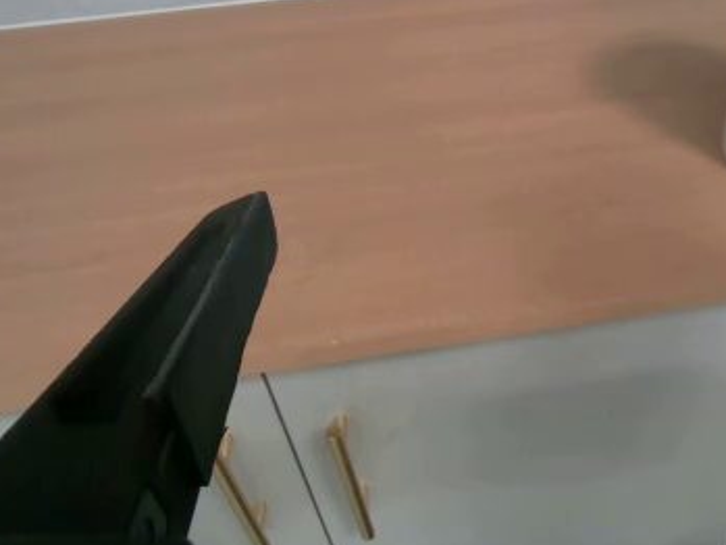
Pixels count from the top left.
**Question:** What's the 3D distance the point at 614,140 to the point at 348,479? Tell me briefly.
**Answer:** distance from the point at 614,140 to the point at 348,479 is roughly 0.331 m

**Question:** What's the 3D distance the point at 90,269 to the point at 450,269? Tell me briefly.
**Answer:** distance from the point at 90,269 to the point at 450,269 is roughly 0.244 m

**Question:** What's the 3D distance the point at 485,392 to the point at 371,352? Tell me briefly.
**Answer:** distance from the point at 485,392 to the point at 371,352 is roughly 0.092 m

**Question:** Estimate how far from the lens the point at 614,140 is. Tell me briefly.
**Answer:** The point at 614,140 has a depth from the camera of 0.519 m.

